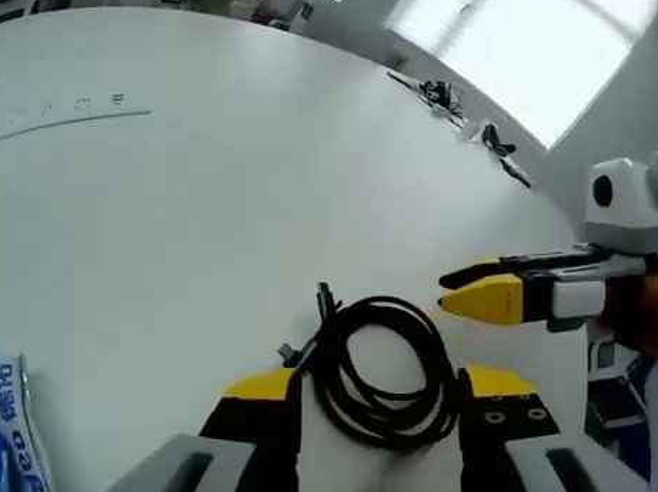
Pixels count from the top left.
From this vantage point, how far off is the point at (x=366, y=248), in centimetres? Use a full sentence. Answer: Along the camera's viewing axis, the point at (x=366, y=248) is 26.6 centimetres out.
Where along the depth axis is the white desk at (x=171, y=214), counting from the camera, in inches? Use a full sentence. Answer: The distance between the lens and the white desk at (x=171, y=214) is 7.6 inches.
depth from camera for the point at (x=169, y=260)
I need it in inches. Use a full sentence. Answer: Seen from the camera, the point at (x=169, y=260) lies at a depth of 6.7 inches.
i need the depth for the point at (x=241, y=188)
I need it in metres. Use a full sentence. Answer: In camera coordinates, the point at (x=241, y=188) has a depth of 0.244 metres.
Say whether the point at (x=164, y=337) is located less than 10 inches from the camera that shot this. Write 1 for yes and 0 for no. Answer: 1
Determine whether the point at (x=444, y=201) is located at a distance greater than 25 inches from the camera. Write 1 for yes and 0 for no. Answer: 0
